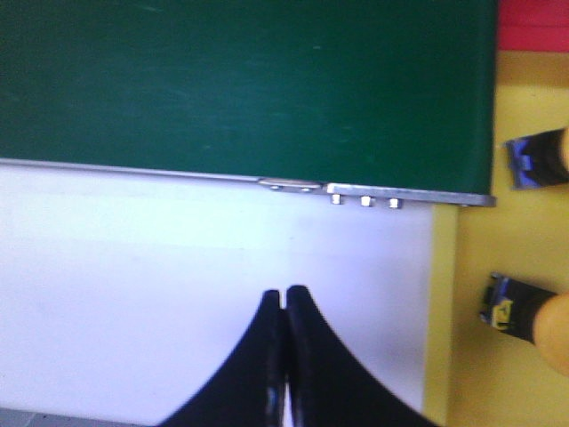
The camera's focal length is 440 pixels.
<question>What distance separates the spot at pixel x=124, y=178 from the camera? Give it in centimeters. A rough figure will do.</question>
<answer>Depth: 29 centimetres.</answer>
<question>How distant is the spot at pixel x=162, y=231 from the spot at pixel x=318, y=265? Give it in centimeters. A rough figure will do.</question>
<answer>Approximately 10 centimetres.</answer>
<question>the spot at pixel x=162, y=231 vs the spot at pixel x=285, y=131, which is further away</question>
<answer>The farther one is the spot at pixel x=162, y=231.</answer>
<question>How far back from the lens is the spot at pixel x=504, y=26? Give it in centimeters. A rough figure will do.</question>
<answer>That's 24 centimetres.</answer>
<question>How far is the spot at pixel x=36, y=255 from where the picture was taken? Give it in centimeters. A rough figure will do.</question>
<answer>The spot at pixel x=36, y=255 sits about 29 centimetres away.</answer>
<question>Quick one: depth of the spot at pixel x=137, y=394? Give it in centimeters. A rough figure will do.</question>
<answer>Around 28 centimetres.</answer>
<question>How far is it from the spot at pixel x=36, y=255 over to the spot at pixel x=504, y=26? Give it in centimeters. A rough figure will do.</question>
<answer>32 centimetres</answer>
